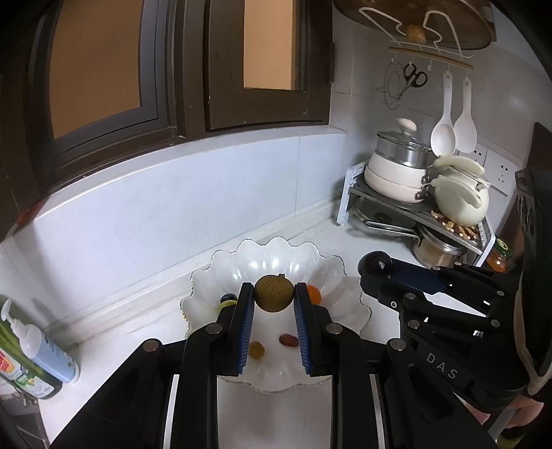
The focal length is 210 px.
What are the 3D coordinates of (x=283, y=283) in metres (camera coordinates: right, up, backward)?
(0.005, -0.027, -0.116)

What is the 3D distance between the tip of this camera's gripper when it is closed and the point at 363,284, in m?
0.07

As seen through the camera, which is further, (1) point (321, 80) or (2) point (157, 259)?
(1) point (321, 80)

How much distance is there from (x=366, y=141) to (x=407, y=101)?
0.21 metres

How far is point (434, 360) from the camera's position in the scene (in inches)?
2.34

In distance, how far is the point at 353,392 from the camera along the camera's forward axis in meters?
0.05

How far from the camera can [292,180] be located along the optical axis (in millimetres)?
458

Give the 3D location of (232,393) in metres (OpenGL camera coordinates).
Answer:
(-0.059, -0.225, -0.236)

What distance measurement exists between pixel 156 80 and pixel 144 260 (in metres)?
0.34

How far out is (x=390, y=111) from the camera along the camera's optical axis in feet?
1.45

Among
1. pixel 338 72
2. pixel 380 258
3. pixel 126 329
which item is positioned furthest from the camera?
pixel 338 72

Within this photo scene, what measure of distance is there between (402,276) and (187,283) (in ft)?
1.18

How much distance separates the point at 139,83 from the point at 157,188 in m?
0.24

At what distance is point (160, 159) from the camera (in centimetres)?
26.7

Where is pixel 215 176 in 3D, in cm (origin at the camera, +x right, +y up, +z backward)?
(-9.5, 9.5, -33.2)

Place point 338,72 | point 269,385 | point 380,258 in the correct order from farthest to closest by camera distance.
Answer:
point 338,72, point 269,385, point 380,258

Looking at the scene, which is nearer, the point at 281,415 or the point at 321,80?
the point at 281,415

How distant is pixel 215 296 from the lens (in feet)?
1.14

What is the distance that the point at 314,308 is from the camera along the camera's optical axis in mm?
96

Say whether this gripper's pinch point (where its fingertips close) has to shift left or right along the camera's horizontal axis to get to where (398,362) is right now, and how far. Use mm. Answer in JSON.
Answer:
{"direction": "right", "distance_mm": 44}

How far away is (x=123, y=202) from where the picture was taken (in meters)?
0.24

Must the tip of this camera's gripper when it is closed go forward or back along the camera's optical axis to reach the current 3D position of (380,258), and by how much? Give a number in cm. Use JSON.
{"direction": "forward", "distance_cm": 2.3}

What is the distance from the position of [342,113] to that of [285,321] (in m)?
0.53

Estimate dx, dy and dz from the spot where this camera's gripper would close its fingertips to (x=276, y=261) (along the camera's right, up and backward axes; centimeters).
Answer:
(0.6, -1.8, -27.9)

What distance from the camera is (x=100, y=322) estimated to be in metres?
0.27

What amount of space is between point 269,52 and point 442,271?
49.2cm

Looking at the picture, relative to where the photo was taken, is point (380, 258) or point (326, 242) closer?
point (380, 258)
